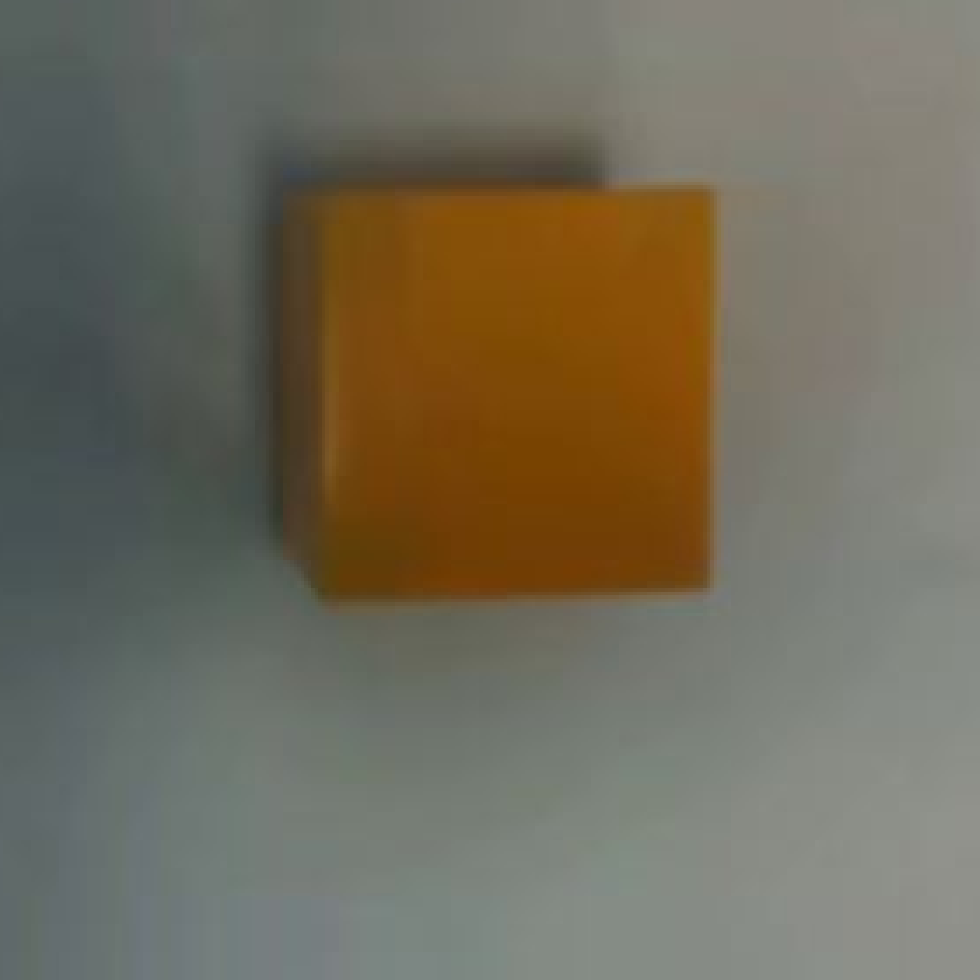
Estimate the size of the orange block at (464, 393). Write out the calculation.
Real size ~ 4.9 cm
Edges: (281, 393), (712, 393)
Apparent size = 712 - 281 = 431 px
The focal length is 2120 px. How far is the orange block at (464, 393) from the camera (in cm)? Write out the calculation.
Distance from the camera = focal length * real size / apparent size = 2120 * 4.9 / 431 = 24.1 cm
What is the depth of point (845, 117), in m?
0.265
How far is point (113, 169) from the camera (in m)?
0.256
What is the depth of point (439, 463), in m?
0.223
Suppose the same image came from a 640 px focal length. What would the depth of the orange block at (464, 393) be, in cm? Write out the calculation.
Distance from the camera = focal length * real size / apparent size = 640 * 4.9 / 431 = 7.3 cm
